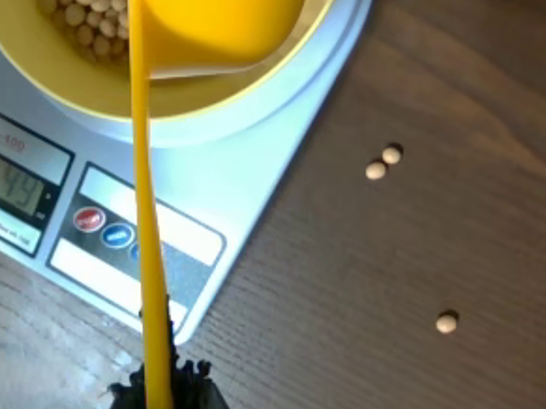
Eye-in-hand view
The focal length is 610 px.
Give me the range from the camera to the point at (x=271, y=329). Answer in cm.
That's 27.8 centimetres.
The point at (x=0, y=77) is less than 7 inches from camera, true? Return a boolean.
false
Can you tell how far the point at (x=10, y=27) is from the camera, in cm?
It's about 18.5 centimetres away.
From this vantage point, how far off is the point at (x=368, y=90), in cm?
Roughly 25.8 centimetres from the viewpoint.
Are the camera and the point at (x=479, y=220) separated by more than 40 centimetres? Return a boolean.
false
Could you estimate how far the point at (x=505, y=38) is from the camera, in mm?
Looks like 252 millimetres.
